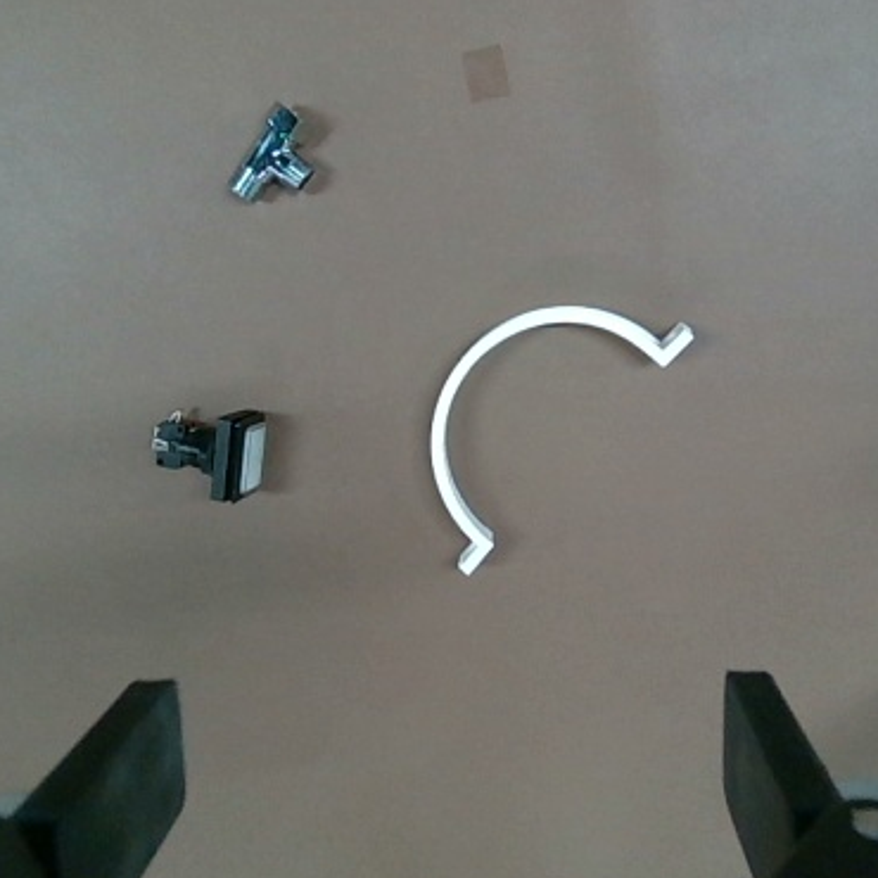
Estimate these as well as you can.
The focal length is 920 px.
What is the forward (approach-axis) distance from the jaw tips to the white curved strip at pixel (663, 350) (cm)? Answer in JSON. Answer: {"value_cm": 38.3}
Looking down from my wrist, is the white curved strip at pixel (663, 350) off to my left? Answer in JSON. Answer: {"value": false}
